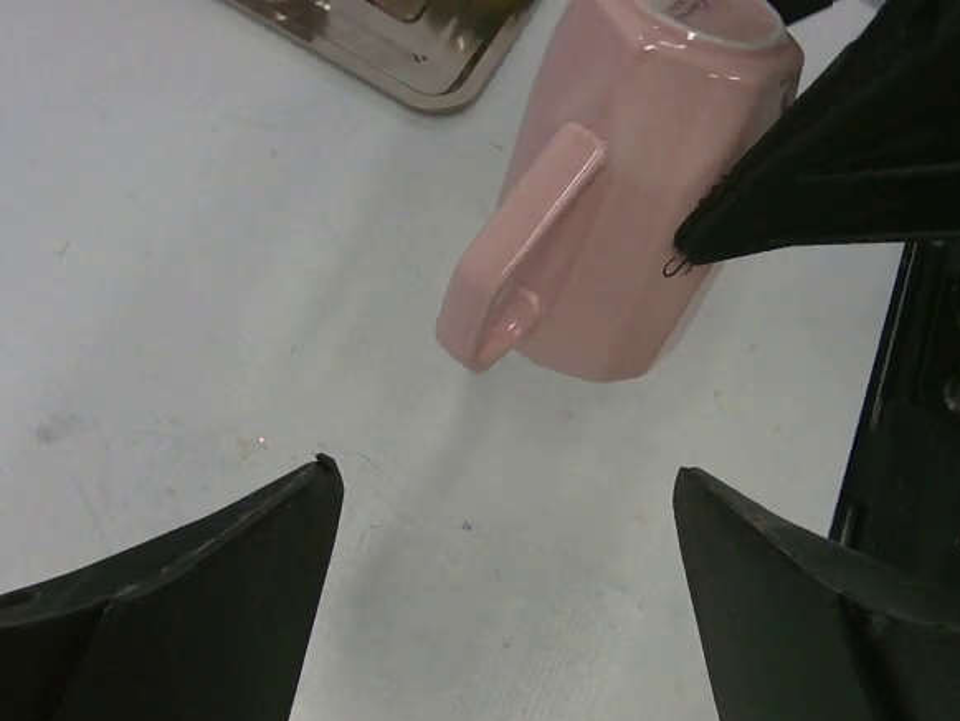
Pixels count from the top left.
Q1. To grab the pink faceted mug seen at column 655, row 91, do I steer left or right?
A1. Right.

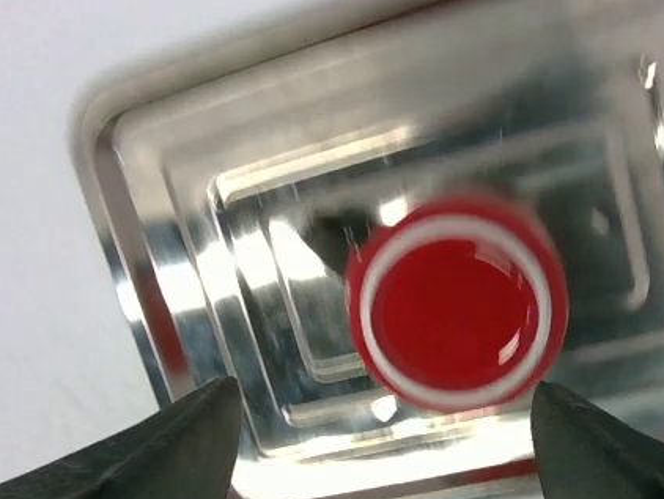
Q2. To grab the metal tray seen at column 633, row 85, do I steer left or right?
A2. Right.

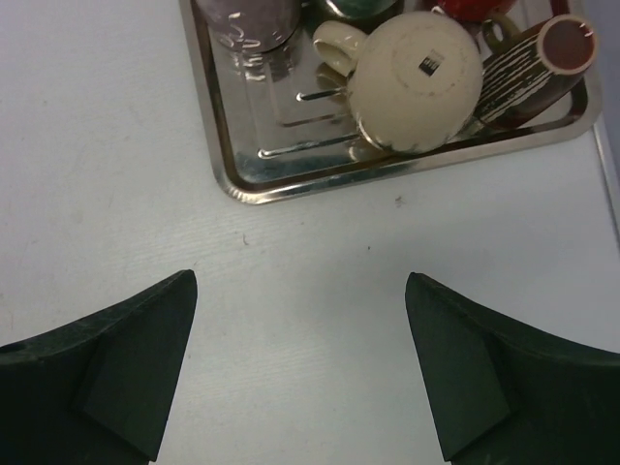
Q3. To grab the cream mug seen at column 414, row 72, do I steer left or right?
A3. Right.

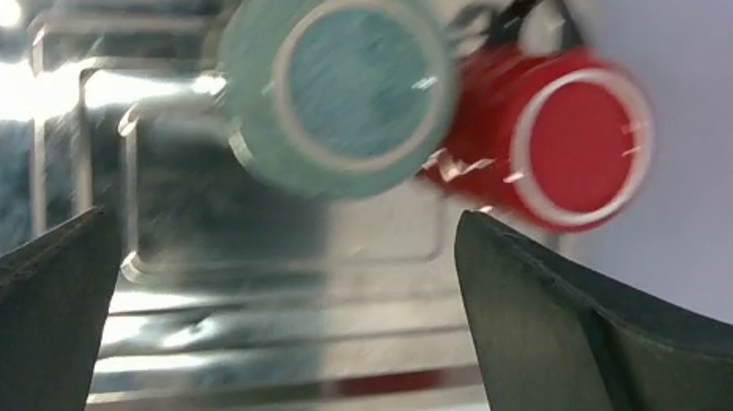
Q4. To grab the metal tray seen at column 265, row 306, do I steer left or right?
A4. Left.

